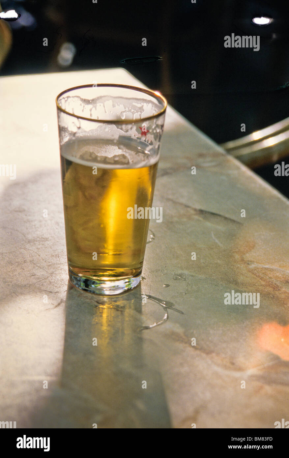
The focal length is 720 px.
### Please check if the pint glass's width goes beyond 5 inches. Yes or no?
no

### Please tell me how long the glass base is. (Unit: inches)
about 2.0 inches

### Looking at this photo, what's the depth of the glass base in inches?
about 21.3 inches

### distance from camera to the pint glass in inches?
about 20.0 inches

